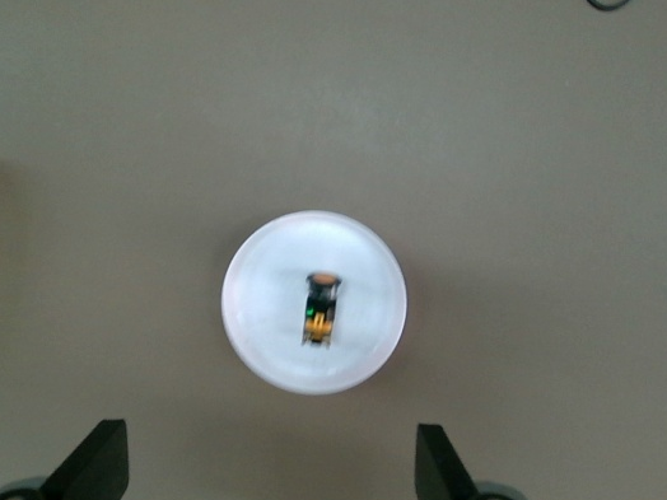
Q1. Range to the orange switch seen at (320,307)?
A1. 505 mm

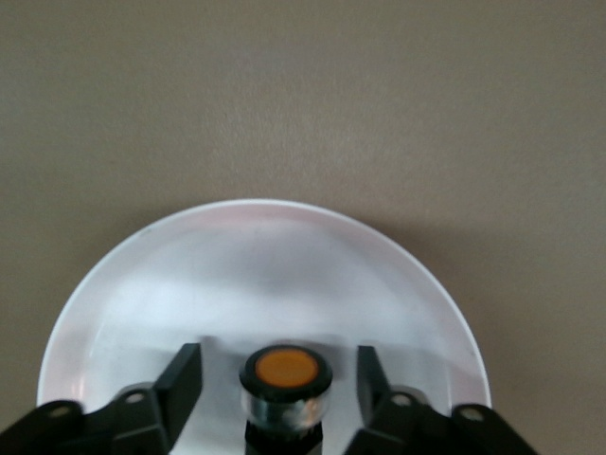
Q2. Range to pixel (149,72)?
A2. 159 mm

